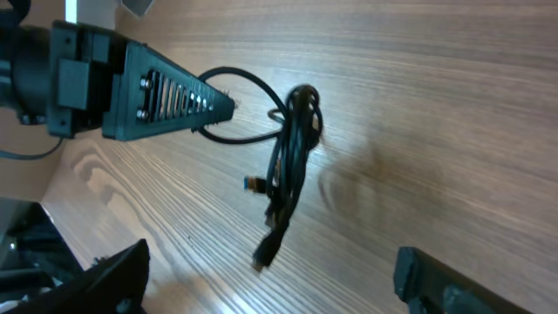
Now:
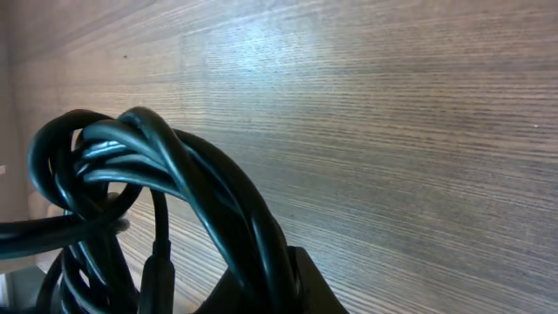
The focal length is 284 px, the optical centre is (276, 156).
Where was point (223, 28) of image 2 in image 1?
[310, 75]
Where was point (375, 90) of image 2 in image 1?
[402, 147]
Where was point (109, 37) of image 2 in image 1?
[215, 50]
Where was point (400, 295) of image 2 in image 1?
[376, 294]
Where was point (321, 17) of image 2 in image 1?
[381, 93]
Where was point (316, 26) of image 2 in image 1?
[377, 97]
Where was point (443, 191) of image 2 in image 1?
[428, 225]
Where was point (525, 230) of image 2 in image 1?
[473, 263]
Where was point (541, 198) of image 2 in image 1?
[487, 244]
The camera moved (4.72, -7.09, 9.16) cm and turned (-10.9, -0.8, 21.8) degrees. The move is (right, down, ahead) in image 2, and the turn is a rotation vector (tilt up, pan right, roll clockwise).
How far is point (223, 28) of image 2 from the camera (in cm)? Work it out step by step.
In image 1: (310, 75)
Lens distortion: small
Corrected for the turn = (310, 75) rotated by (10.9, 0.8, -21.8) degrees = (271, 5)
Shift in x = 271 - 223 = 48 px
Pixels from centre = 271 - 276 = -5 px
Depth = (focal length · move right - pixels from centre · move ahead) / shift = (284 · 4.72 - (-5) · 9.16) / 48 = (1340.48 - (-45.8)) / 48 = 1386.28 / 48 = 28.9 cm
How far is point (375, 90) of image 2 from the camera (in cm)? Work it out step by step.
In image 1: (402, 147)
Lens distortion: small
Corrected for the turn = (402, 147) rotated by (10.9, 0.8, -21.8) degrees = (389, 43)
Shift in y = 43 - 90 = -47 px
Pixels from centre = 43 - 156 = -113 px
Depth = (focal length · move down - pixels from centre · move ahead) / shift = (284 · (-7.09) - (-113) · 9.16) / (-47) = (-2013.56 - (-1035.08)) / (-47) = -978.48 / (-47) = 20.8 cm
